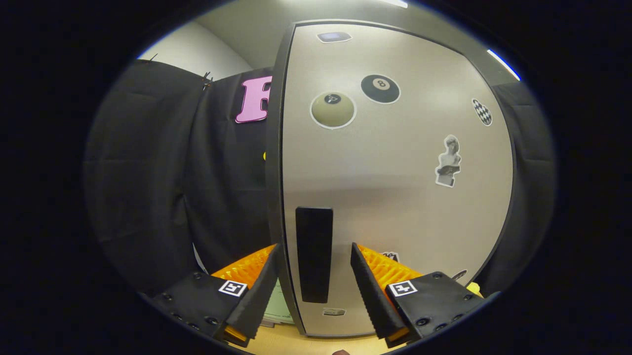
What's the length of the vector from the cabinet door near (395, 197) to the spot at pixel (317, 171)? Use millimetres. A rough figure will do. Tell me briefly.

I'd say 89 millimeters.

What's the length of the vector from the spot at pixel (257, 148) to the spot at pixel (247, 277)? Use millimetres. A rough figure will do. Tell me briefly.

I'd say 463 millimeters.

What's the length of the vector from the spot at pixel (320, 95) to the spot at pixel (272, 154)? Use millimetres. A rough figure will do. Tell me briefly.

I'd say 93 millimeters.

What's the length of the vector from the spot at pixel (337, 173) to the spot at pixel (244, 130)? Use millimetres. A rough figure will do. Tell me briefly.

I'd say 436 millimeters.

